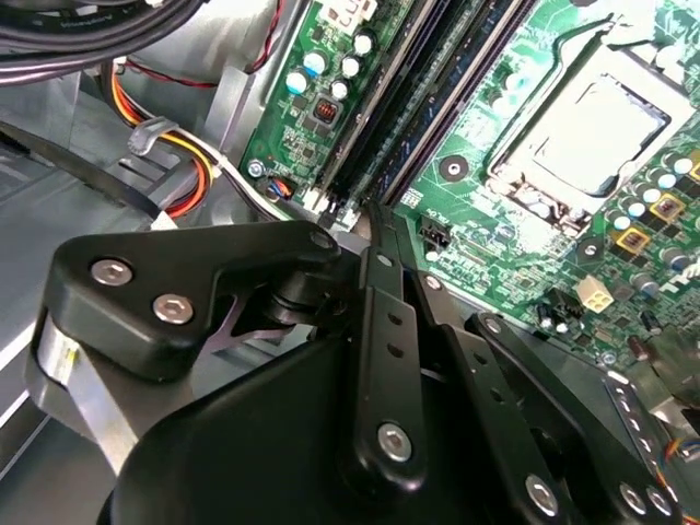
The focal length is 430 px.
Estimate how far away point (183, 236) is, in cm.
9.3
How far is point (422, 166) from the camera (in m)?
0.180
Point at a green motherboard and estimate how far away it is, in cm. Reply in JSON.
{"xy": [506, 256], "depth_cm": 20.4}
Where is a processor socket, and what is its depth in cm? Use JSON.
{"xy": [606, 109], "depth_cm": 16.0}
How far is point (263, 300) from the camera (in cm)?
11.3
